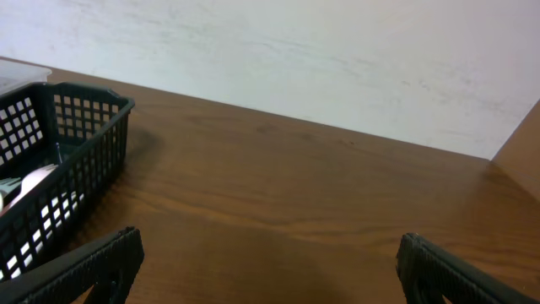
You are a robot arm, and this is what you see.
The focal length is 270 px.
Prompt: Which of pixel (x=123, y=17) and pixel (x=50, y=278) is at the greater distance from the camera? Answer in JSON.
Response: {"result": "pixel (x=123, y=17)"}

Prompt: Which of pixel (x=335, y=61) and pixel (x=356, y=196) is at the greater distance from the camera? Answer in JSON.
Response: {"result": "pixel (x=335, y=61)"}

Prompt: Say the depth of pixel (x=398, y=119). I need it in millimeters. Answer in JSON.
Response: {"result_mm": 612}

Prompt: Please report the distance between the lens and pixel (x=126, y=95). I need it in millimeters. Answer in JSON.
Response: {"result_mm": 550}

Prompt: Is it more than 1100 millimetres from the camera to pixel (x=534, y=199)? Answer in JSON.
Response: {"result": false}

Prompt: If you measured straight from pixel (x=50, y=278) to pixel (x=126, y=95) with a ruler, what would you get (millimeters)? Answer in JSON.
Response: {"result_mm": 565}

